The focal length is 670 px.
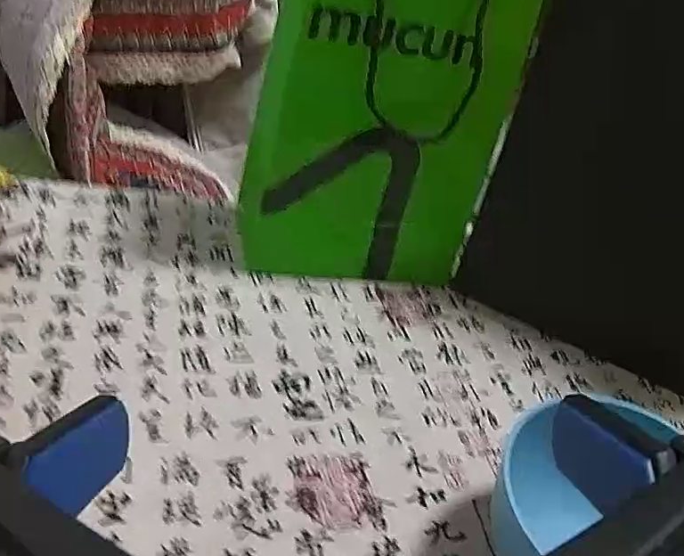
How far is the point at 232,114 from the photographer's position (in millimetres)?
1125

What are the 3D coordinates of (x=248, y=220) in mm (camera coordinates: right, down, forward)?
(-73, -45, 520)

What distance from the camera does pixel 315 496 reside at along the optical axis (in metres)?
0.355

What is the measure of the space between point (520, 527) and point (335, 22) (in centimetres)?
32.3

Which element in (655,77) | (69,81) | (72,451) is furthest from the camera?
(69,81)

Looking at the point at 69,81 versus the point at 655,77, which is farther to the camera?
the point at 69,81

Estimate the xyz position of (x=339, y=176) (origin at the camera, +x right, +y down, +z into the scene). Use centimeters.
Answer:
(-0.2, -7.4, 48.6)

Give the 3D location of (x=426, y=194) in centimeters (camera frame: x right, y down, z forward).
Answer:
(6.5, -6.4, 51.3)

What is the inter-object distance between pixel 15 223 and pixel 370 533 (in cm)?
36.2

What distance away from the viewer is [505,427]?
438 mm

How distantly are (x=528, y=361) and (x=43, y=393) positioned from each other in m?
0.353

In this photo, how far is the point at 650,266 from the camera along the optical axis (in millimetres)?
482

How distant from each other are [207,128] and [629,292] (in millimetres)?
845

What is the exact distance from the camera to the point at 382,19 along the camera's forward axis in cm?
42.1

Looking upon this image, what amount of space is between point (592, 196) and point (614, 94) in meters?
0.080

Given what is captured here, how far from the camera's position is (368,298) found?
1.733 ft

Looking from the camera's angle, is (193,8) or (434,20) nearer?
(434,20)

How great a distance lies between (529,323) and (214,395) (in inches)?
11.01

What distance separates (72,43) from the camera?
76.4 cm

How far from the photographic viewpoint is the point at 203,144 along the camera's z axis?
3.760 feet

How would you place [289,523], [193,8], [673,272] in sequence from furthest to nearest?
[193,8] > [673,272] > [289,523]

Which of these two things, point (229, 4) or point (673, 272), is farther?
point (229, 4)

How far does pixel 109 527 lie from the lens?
0.302 meters
